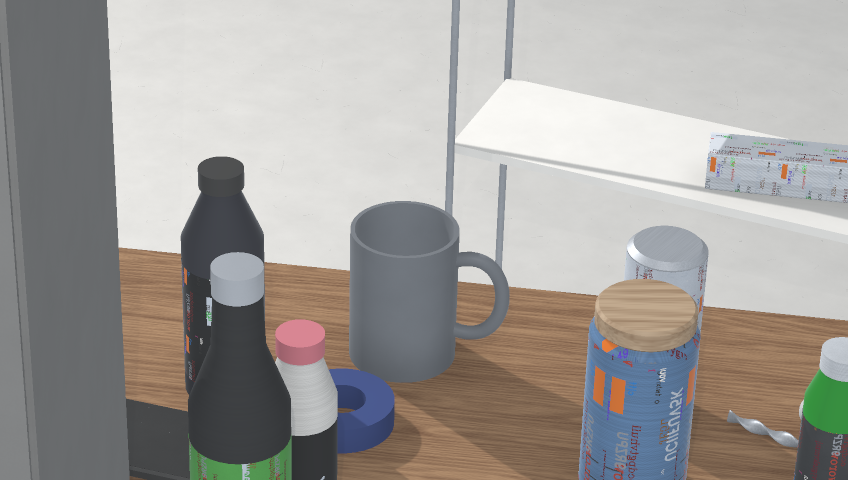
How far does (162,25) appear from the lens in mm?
3494

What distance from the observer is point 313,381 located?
58.47 inches

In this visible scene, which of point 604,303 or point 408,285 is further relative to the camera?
point 408,285

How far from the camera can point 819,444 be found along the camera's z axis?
5.081 ft

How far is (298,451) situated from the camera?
1.501m

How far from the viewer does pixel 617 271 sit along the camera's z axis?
2.974 m

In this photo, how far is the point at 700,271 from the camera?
1.596 metres

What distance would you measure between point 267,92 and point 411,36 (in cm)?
26.0

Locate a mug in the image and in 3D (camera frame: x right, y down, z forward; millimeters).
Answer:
(411, 291), at (-8, 34, 1658)

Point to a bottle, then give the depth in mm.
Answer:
(239,385), 1407 mm

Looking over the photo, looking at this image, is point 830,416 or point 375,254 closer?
point 830,416

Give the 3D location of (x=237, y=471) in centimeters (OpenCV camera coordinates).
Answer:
(-10.8, 13.3, 142.7)

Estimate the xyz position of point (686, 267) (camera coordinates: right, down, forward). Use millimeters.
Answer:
(168, 18, 1587)

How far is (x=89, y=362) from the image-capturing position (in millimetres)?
1354

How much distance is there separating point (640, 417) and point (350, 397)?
0.225m

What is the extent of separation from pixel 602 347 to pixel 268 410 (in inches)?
8.99

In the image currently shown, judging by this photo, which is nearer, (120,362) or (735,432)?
(120,362)

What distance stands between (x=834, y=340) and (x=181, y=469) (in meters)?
0.424

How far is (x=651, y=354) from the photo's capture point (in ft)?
4.966
